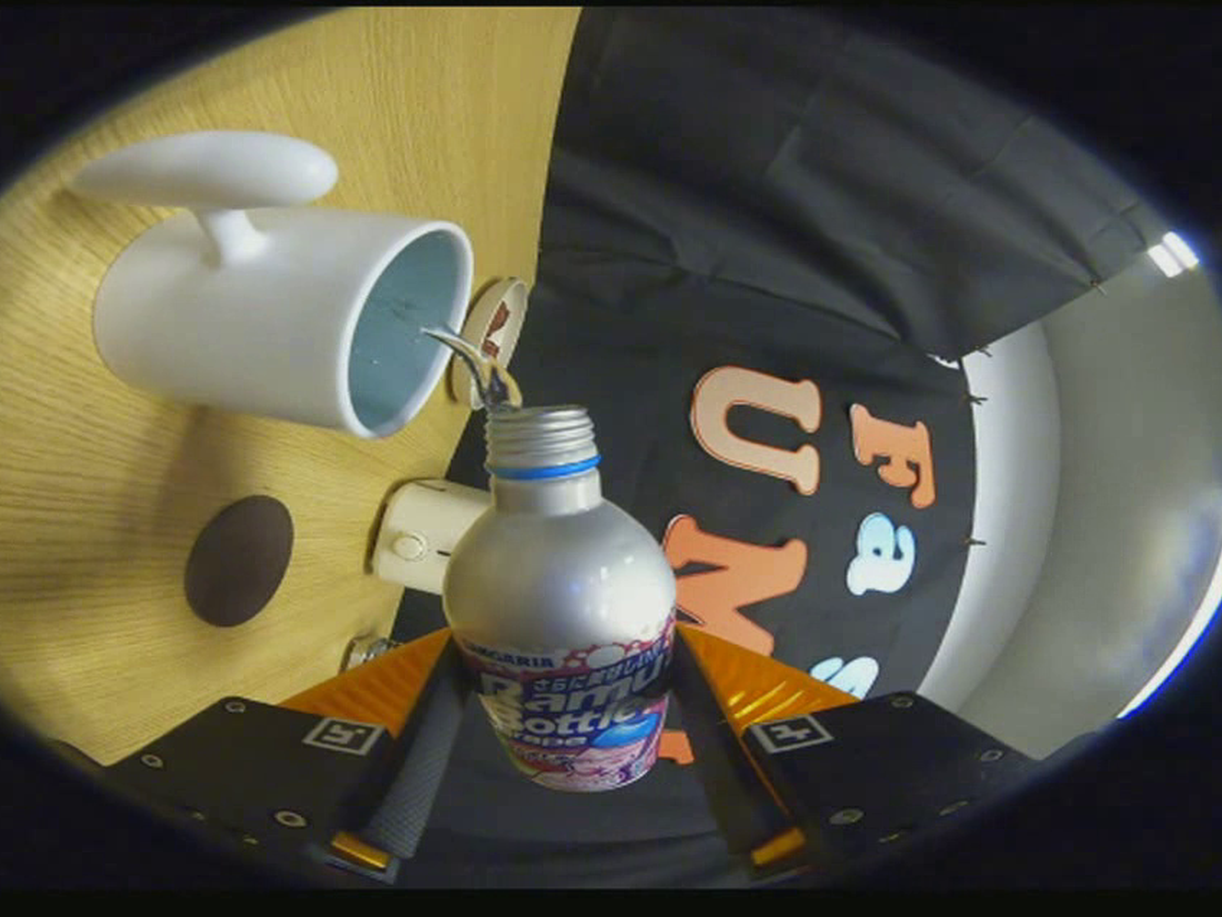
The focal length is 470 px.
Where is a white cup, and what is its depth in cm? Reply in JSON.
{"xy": [271, 299], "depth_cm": 7.8}
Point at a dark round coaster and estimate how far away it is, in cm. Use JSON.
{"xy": [245, 539], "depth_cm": 21.2}
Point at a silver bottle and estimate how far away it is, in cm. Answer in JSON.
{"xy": [559, 590], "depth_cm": 10.2}
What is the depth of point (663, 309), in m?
0.81
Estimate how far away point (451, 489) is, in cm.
49.9
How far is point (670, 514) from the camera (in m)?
0.75
